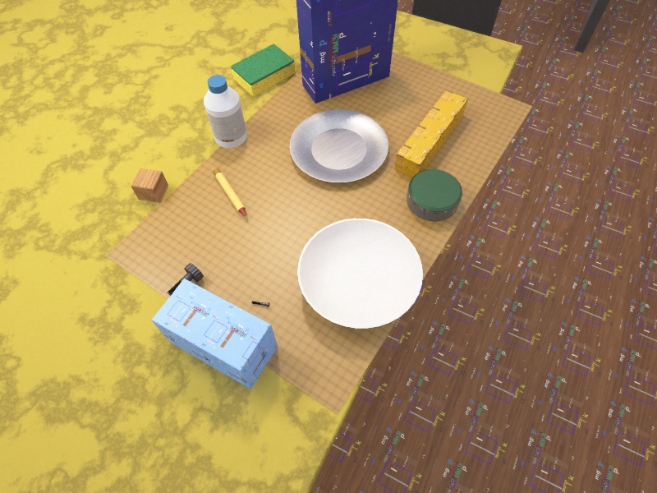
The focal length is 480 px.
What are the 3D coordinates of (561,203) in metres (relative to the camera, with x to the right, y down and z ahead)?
(0.897, -0.166, 1.836)

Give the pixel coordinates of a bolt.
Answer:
(190,275)

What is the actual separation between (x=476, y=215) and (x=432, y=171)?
1.111 meters

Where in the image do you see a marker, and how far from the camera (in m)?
(230, 191), 0.786 m

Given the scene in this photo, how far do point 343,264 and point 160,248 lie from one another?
28.8 centimetres

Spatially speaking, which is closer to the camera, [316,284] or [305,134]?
[316,284]

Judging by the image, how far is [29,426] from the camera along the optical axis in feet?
2.000

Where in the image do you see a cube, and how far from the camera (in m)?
(149,185), 0.764 m

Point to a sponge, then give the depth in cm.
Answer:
(263, 69), 91.7 cm

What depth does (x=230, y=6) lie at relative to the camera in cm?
108.1

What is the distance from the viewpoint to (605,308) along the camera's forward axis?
1606mm

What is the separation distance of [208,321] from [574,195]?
1702 mm

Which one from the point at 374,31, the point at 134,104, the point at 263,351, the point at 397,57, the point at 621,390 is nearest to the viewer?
the point at 263,351

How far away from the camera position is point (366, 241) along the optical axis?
28.71 inches

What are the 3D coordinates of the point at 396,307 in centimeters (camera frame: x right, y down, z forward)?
(9.5, 8.6, 66.6)

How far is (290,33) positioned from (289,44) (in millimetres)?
39

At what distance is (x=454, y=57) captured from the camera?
97.6 cm

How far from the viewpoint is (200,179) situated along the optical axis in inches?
32.15

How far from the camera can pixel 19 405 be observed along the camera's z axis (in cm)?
62.4

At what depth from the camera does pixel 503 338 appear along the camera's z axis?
155.7 cm

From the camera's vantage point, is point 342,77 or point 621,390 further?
point 621,390
